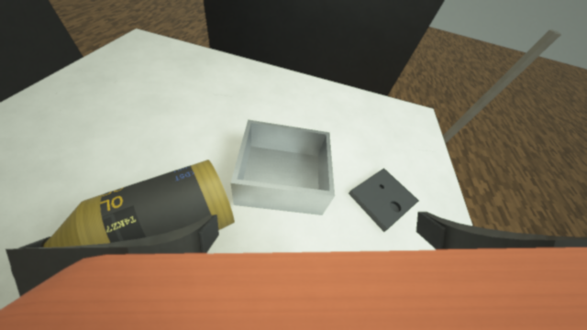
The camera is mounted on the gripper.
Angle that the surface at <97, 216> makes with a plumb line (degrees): 88
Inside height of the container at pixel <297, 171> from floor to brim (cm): 4
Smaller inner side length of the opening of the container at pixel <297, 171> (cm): 7
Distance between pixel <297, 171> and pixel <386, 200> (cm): 11
